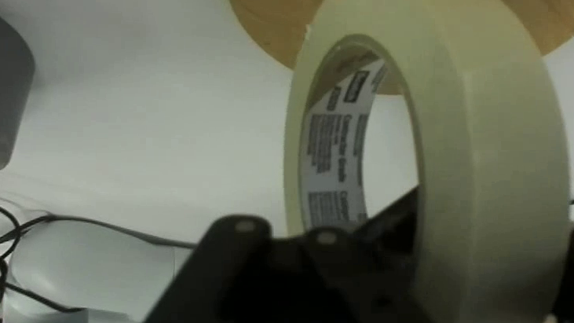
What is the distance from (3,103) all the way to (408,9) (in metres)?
0.203

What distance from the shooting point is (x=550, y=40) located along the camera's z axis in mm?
253

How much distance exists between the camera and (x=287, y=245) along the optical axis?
0.131 meters

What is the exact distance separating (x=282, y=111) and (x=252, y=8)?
0.380 ft

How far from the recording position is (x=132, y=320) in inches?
21.49

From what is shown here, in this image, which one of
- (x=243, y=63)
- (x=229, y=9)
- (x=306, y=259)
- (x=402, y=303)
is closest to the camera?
(x=402, y=303)

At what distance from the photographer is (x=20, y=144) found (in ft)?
1.272

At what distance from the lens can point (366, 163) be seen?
1.374 ft

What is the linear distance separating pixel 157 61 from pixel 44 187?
20.6 cm

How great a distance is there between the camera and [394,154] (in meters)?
0.405

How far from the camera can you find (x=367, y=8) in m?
0.157

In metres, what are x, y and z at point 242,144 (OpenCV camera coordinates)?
(-0.030, -0.011, 0.391)

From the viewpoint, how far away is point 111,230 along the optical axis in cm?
53.2

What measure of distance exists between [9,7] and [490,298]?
0.241m

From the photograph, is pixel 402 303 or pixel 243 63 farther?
pixel 243 63

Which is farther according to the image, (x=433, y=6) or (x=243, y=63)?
(x=243, y=63)

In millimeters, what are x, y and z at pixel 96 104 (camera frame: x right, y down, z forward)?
(-110, -33, 342)

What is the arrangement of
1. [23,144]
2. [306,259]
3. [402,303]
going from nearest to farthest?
[402,303], [306,259], [23,144]

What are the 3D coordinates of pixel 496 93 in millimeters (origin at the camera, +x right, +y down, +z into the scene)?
(45, -14, 120)

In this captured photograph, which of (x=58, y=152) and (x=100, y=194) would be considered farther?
(x=100, y=194)

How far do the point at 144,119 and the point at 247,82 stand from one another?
0.077 metres

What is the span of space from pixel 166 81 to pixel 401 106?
14.0 centimetres

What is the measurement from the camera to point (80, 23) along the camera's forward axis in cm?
27.5
